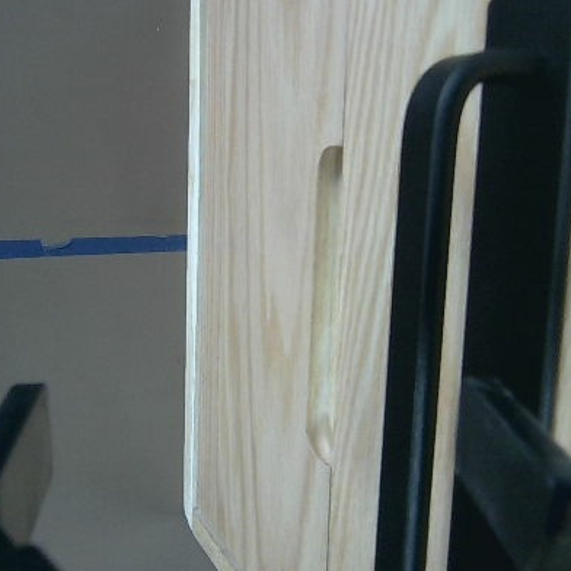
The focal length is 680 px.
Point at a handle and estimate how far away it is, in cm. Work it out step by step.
Pixel: (529, 66)
Endpoints: (393, 272), (563, 285)
Apparent span = √((563 - 393)² + (285 - 272)²) = 170 px
Physical span ≈ 4.0 cm
Depth = focal length × physical span / apparent span = 680 × 4.0 / 170 = 16.0 cm
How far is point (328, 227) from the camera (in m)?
0.264
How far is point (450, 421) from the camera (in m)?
0.191
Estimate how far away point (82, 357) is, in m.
0.381
